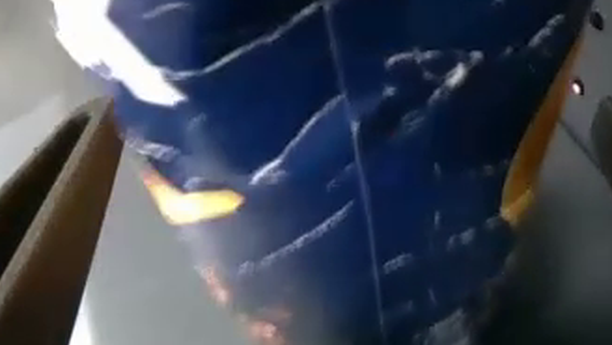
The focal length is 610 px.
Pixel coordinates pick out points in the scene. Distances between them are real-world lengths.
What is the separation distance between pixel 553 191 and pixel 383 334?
0.310 feet

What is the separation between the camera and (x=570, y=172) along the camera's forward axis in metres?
0.18

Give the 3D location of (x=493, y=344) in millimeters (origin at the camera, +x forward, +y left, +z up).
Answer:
(144, -44, -40)

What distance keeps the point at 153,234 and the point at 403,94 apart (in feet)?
0.45

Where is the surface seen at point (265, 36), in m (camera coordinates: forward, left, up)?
(0.053, 0.004, 0.012)

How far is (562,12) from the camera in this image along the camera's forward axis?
6.2cm

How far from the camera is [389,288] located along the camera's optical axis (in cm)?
9.0

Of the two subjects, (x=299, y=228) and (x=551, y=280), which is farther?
(x=551, y=280)

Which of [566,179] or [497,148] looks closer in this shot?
[497,148]

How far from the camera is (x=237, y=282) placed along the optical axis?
0.09 metres

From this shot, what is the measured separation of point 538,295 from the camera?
0.16 metres

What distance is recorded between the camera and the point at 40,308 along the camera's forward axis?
0.288 feet

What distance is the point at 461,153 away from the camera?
7.2 cm

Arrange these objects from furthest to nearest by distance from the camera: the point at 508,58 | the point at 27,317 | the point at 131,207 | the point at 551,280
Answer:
the point at 131,207
the point at 551,280
the point at 27,317
the point at 508,58

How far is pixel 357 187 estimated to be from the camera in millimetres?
71

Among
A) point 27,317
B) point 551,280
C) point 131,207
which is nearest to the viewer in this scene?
point 27,317

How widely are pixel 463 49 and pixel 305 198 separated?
0.03m

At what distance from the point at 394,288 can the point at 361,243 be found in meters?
0.01

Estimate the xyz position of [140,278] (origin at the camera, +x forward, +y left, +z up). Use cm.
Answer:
(17.7, 4.7, -3.0)

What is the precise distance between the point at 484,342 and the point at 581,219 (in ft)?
0.19

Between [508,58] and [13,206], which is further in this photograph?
[13,206]

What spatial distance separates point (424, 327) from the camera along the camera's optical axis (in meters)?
0.10

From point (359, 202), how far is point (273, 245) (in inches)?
0.53
